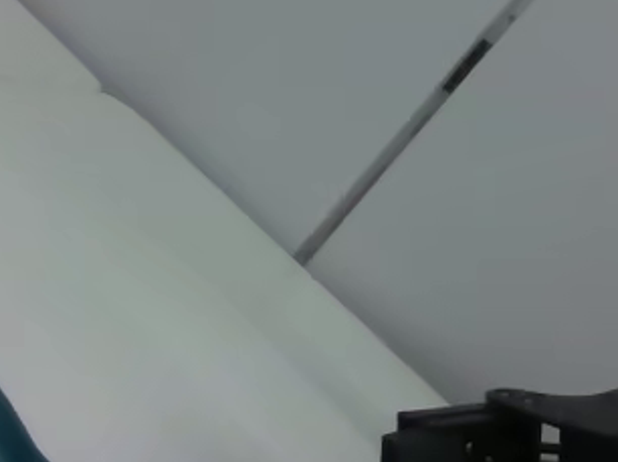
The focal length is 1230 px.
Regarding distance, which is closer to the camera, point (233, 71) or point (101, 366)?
point (101, 366)

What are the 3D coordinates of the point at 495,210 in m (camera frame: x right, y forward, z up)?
(0.125, 0.844, 0.014)

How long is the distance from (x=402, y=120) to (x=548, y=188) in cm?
10.7

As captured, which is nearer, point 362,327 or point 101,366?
point 101,366

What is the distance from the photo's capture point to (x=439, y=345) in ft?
2.83

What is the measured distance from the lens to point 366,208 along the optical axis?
870 mm

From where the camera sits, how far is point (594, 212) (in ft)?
2.71

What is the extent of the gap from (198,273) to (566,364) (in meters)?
0.27

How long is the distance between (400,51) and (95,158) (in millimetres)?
232

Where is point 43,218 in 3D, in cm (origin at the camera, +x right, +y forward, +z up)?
(-13.4, 61.3, 0.6)

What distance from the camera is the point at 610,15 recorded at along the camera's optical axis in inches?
31.95

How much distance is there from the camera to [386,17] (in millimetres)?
851

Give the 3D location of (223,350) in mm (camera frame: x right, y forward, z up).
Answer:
(-44, 637, -62)

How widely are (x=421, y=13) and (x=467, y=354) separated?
0.23 metres

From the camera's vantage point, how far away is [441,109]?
2.778ft

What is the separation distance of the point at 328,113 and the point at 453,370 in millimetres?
198

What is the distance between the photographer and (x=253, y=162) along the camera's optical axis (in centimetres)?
89.0

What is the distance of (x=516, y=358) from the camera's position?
0.85m

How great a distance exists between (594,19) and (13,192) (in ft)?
1.33

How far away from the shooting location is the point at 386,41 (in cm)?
85.3

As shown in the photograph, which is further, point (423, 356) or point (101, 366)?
point (423, 356)
